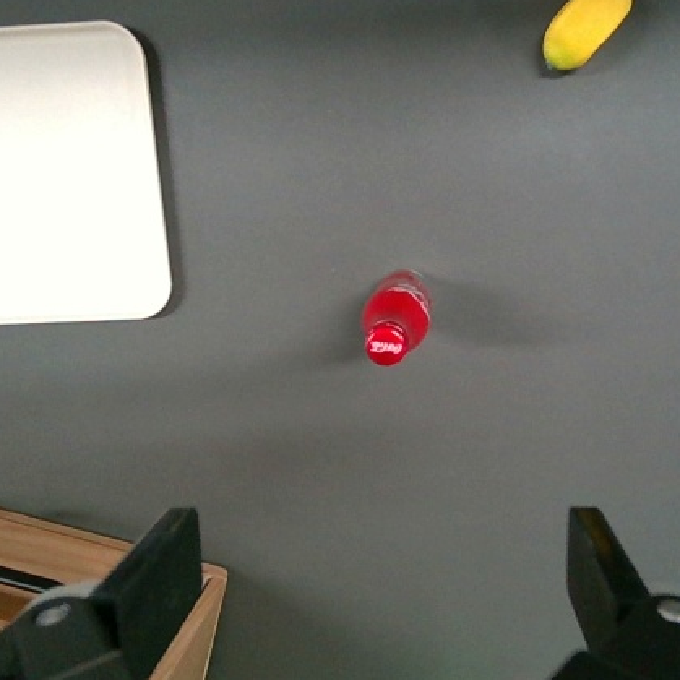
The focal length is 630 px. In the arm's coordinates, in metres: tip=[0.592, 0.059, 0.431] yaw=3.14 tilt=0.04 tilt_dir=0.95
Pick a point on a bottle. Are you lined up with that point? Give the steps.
Bottle: at (396, 315)
Going straight down, the gripper lands at: (416, 303)
Error right in the image ≈ -0.013 m
Error up in the image ≈ -0.001 m
Image right, in the arm's axes = (cos(yaw), sin(yaw)) = (cos(3.14), sin(3.14)) = (-1.000, 0.002)
Image up, in the arm's axes = (-sin(yaw), cos(yaw)) = (-0.002, -1.000)
Move = error right × image right + error up × image up = -0.013 × (-1.000, 0.002) + (-0.001) × (-0.002, -1.000) = (0.013, 0.001) m
Target = tip + move = (0.592, 0.059) + (0.013, 0.001) = (0.605, 0.060) m
Length of the move = √(0.013² + 0.001²) = 0.013 m
Lined up (within 0.02 m)? 0.013 < 0.02, so yes
